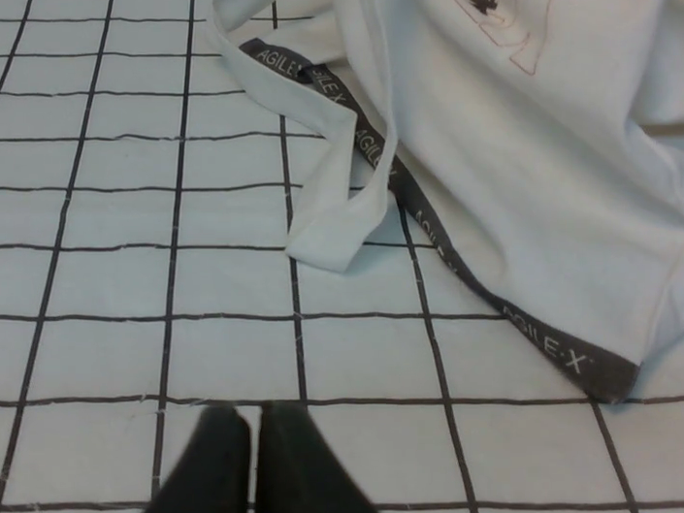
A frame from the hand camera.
[INFO] the point at (72,250) camera range: 0.334 m
[INFO] Distance (the point at (221,106), the point at (328,70)): 0.054 m
[INFO] the point at (328,70) distance to camera: 0.421 m
[INFO] the point at (214,361)–the point at (332,73) distance: 0.177 m
